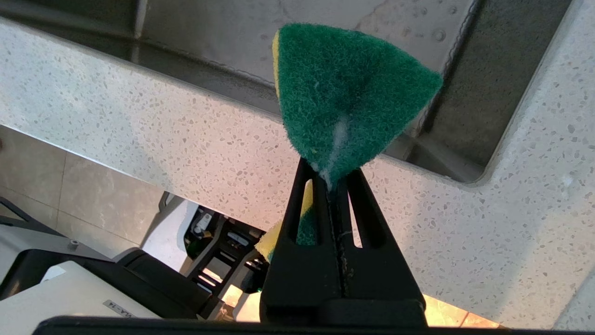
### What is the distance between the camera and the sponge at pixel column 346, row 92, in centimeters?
10.0 centimeters

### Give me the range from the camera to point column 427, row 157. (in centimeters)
31.9 centimeters

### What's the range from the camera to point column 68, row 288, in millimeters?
316 millimeters

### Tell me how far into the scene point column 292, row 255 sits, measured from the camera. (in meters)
0.078 meters

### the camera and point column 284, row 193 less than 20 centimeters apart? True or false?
false

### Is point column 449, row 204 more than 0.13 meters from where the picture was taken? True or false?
true

